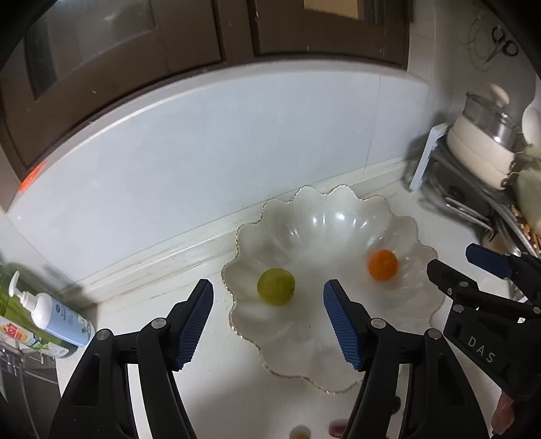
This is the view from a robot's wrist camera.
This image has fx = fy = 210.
depth reading for the spot at (225, 206) ... 29.1 cm
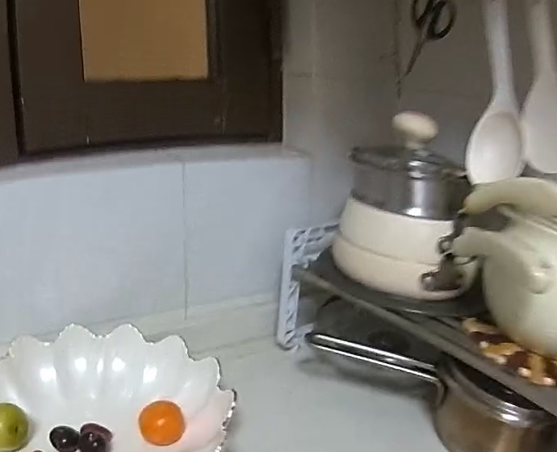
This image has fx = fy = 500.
depth reading for the spot at (202, 311) ... 62.8 cm
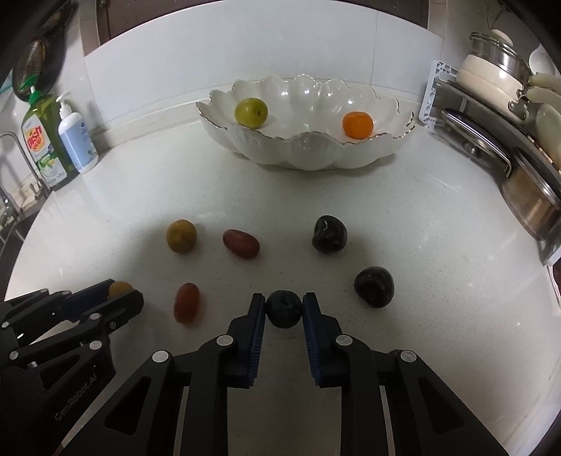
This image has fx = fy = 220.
depth reading for the spot at (263, 313) ... 10.4 cm
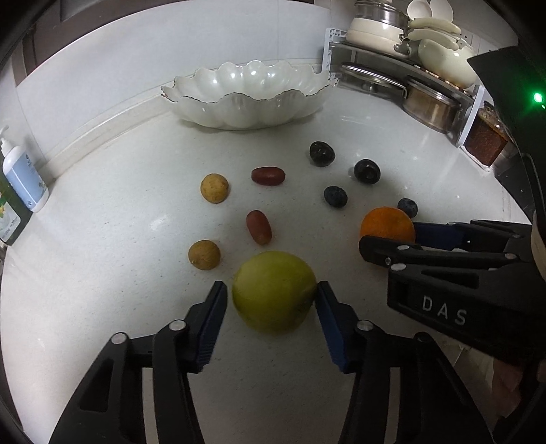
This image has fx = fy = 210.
depth reading for the spot at (215, 180) ... 17.7 cm
